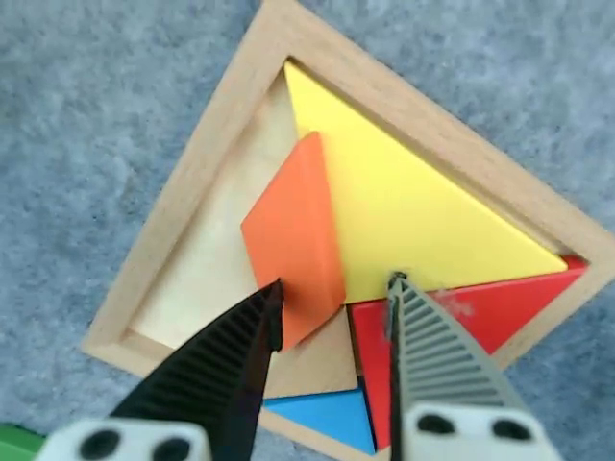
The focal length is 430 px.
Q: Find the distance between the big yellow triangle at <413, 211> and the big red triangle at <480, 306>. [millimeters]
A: 37 mm
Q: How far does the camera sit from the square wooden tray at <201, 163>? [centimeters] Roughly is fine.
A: 11 cm
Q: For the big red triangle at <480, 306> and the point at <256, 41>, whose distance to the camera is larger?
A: The big red triangle at <480, 306>
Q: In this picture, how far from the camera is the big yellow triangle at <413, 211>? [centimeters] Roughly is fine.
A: 11 cm
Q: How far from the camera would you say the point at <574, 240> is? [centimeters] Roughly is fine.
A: 11 cm
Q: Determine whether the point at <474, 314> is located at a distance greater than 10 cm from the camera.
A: Yes
